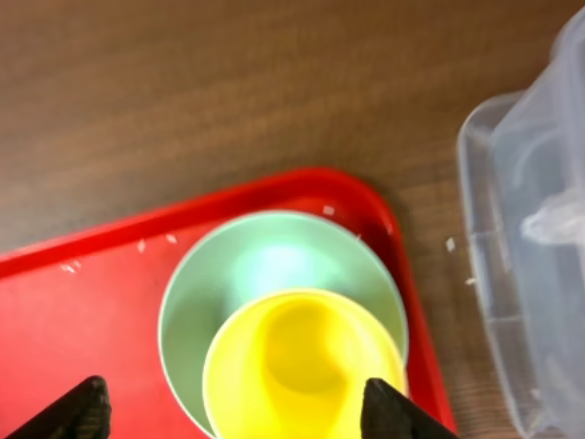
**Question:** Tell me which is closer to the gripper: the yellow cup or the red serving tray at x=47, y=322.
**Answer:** yellow cup

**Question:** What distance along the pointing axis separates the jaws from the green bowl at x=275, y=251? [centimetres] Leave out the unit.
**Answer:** 14.5

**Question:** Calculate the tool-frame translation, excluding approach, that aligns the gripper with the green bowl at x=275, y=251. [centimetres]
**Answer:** 2.2 right, 3.6 down

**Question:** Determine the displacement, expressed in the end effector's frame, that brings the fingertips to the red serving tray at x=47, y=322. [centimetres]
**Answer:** 12.4 left, 9.6 down, 16.2 forward

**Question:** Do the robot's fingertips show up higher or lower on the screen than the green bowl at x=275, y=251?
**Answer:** lower

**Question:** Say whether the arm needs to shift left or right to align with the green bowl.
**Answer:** right

